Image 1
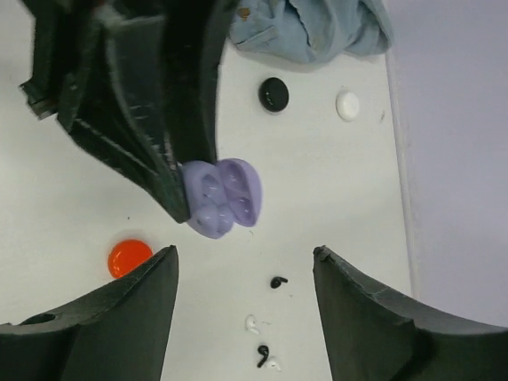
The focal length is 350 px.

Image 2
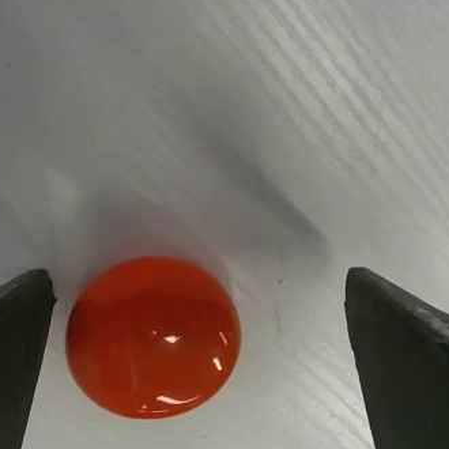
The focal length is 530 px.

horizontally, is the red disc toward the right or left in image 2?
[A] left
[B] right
[A]
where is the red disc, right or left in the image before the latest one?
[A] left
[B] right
[A]
